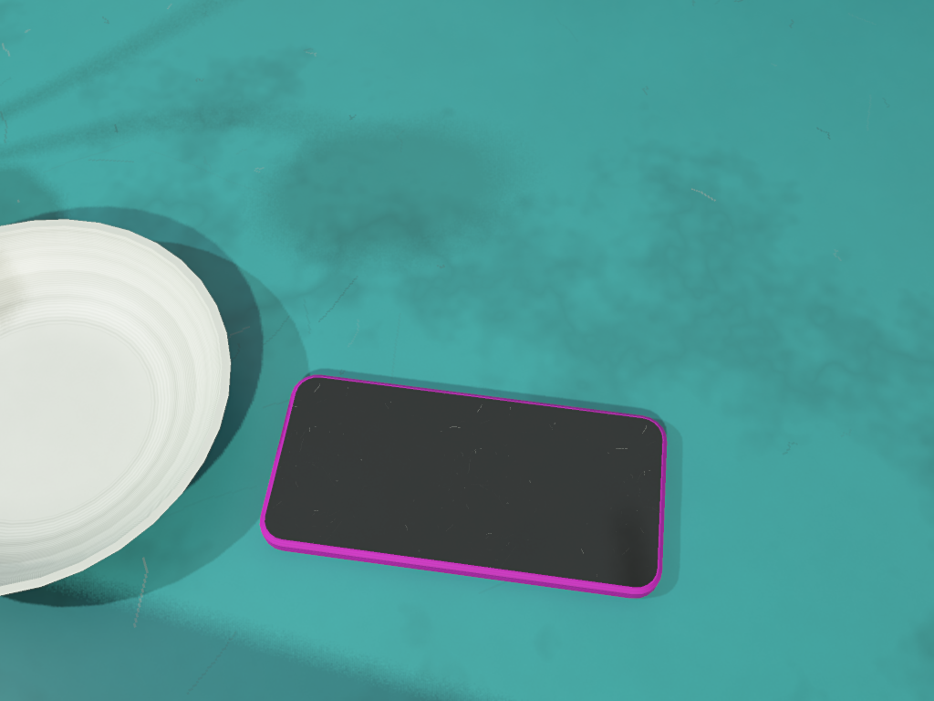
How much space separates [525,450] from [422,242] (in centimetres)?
10.8

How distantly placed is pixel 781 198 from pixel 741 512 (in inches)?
5.91

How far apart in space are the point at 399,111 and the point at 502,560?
21.9 centimetres

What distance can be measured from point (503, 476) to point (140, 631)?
13.5 cm

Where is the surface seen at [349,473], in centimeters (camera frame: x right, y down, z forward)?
(-4.2, 4.4, 35.6)

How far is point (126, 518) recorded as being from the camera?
0.339m

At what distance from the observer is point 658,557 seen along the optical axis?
343 millimetres

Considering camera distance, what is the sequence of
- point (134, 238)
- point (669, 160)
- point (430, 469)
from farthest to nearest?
point (669, 160) → point (134, 238) → point (430, 469)

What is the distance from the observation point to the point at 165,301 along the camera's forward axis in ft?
1.257

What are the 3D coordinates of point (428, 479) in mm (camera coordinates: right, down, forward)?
(-14, 47, 356)

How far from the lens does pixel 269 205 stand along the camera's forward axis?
1.400 feet

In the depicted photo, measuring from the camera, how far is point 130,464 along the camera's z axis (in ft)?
1.185

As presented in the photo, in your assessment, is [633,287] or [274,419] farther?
[633,287]

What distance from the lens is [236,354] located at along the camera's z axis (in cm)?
39.0

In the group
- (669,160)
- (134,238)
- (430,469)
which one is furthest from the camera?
(669,160)

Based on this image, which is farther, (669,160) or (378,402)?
(669,160)

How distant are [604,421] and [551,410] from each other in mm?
20

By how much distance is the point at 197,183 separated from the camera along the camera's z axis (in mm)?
432

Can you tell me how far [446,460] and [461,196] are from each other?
0.422 ft

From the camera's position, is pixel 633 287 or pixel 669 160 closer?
pixel 633 287

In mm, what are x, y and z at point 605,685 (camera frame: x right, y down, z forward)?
(46, 112, 329)

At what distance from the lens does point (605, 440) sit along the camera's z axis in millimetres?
364

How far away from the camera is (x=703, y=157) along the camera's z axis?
0.444 metres
